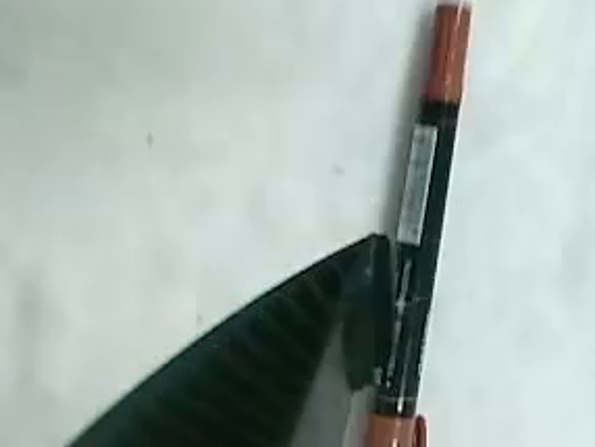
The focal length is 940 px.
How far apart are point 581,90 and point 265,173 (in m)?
0.086

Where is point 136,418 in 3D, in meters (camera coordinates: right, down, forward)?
(-0.016, 0.019, 0.101)

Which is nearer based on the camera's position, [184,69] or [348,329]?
[348,329]

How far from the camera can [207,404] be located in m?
0.103

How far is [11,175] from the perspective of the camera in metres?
0.236

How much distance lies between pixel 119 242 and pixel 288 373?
13.7 centimetres

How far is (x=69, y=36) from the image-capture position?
0.777ft

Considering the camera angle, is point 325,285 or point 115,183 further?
point 115,183

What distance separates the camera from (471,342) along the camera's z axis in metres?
0.239

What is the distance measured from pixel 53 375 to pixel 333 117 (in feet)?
0.292

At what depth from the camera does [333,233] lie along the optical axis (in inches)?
9.33

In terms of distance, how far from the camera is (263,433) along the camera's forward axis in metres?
0.099

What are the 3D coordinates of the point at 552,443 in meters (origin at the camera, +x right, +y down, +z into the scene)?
(0.065, 0.056, 0.240)

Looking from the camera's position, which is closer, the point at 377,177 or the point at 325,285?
the point at 325,285

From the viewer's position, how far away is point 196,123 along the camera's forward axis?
0.779ft

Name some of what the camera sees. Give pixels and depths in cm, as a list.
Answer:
- red pen [412, 242]: 23.7 cm

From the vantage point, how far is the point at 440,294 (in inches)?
9.42

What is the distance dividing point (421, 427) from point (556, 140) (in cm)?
8.1
